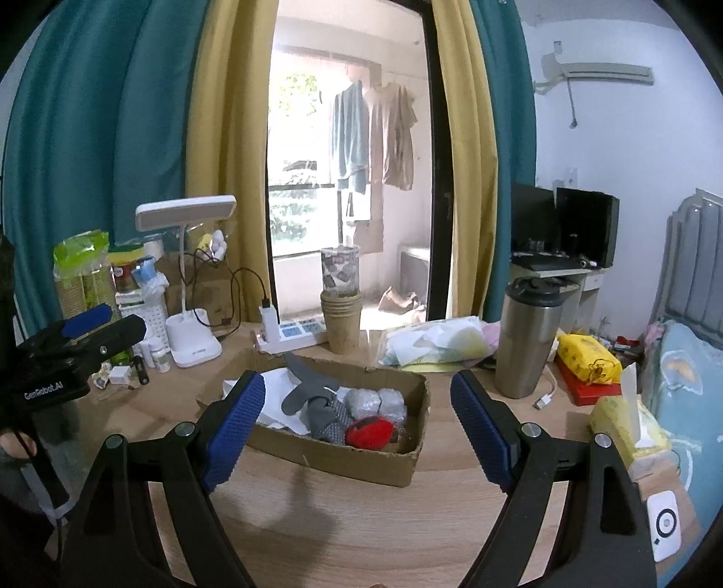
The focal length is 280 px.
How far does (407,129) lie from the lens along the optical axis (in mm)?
1506

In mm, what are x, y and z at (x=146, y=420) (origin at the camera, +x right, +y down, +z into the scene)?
(-314, 186, 296)

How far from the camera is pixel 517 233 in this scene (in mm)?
1339

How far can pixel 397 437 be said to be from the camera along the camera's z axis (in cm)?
26.7

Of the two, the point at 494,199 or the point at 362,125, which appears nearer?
the point at 494,199

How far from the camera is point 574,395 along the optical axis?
314 millimetres

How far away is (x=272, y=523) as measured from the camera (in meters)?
0.19

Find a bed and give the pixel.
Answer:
[687,362]

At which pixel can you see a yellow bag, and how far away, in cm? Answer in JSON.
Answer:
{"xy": [585, 357], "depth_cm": 32.1}

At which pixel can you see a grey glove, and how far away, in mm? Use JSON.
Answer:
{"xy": [312, 398], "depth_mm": 281}

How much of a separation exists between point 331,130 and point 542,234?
60.64 inches

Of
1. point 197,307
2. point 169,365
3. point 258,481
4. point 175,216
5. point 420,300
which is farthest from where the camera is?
point 420,300

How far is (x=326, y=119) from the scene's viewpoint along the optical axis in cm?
171.2

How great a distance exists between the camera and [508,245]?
1.02 meters

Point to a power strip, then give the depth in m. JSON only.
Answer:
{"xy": [293, 334], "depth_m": 0.520}

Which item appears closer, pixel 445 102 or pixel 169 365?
pixel 169 365

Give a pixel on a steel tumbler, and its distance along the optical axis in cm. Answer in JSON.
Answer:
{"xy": [526, 339], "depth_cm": 31.3}

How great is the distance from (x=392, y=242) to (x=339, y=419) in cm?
254.9

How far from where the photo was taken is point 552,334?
303mm

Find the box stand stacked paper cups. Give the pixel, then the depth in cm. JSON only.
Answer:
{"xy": [341, 321], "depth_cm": 47.6}

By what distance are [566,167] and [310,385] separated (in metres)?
2.19

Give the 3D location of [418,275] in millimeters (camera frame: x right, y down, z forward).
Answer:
(564, -191, 2531)

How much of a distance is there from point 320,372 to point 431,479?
0.20 m
